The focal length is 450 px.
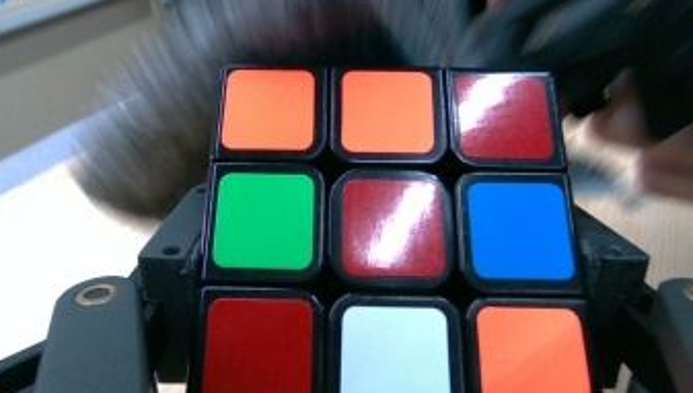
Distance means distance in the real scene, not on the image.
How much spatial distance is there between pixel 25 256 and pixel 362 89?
378 millimetres

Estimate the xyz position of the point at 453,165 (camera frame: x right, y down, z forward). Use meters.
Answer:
(0.020, -0.006, 0.084)

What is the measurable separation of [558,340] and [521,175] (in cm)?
2.8

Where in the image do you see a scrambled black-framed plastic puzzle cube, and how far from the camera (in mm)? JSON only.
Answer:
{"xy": [387, 249], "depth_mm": 78}

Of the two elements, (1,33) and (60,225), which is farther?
(1,33)

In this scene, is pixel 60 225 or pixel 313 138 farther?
pixel 60 225

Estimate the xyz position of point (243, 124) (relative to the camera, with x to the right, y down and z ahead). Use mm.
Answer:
(-20, -14, 84)

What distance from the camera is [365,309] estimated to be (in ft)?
0.244

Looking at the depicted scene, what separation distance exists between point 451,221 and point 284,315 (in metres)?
0.033

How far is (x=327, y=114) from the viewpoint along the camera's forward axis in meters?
0.084

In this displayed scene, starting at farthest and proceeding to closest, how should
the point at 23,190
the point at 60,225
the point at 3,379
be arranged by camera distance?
1. the point at 23,190
2. the point at 60,225
3. the point at 3,379

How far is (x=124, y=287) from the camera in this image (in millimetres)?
72

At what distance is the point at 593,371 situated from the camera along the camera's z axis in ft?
0.233

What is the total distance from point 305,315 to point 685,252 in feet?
0.877

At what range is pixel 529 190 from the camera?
81mm

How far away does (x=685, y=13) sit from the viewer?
12.3 cm

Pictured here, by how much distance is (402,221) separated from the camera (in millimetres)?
79

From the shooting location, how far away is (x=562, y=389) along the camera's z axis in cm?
7.0
